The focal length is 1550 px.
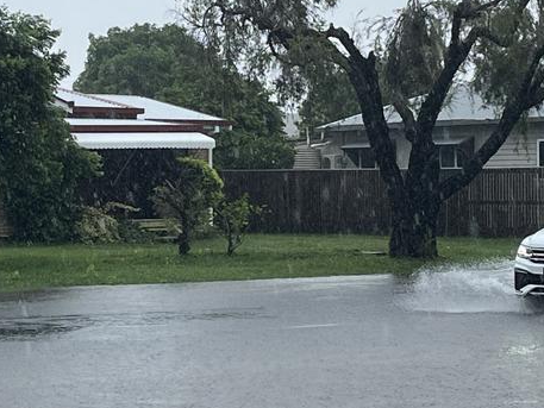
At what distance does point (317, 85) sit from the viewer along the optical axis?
105 ft

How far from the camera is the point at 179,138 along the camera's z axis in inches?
1620

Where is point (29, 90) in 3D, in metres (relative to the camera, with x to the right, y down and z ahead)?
(-4.31, -2.01, 27.86)

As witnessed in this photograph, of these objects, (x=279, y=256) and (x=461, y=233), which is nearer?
(x=279, y=256)

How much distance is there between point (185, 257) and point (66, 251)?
16.7ft

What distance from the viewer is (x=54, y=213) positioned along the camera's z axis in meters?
39.2

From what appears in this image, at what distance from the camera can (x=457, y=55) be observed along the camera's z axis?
2984cm

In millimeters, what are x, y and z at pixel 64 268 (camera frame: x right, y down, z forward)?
(-3725, 1158, 28156)

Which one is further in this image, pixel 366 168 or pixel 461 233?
pixel 366 168

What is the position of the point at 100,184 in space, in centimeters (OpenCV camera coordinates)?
(-465, -52, 4246)

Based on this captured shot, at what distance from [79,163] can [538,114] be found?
55.9 ft

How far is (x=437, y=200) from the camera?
31.4m

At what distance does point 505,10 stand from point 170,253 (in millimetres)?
8440

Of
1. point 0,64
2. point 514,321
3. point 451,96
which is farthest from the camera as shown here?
point 451,96

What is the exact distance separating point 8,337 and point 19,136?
40.0 ft

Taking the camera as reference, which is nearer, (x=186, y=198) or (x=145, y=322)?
(x=145, y=322)

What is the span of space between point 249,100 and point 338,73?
10.8ft

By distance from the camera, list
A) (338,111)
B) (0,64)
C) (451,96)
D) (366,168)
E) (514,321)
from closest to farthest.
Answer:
(514,321) → (0,64) → (451,96) → (366,168) → (338,111)

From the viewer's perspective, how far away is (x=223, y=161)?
60365 millimetres

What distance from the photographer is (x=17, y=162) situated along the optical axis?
92.0 ft

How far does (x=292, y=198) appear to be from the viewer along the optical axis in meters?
44.4

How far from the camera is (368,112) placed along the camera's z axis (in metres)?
31.3

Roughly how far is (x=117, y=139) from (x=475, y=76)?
11400 millimetres
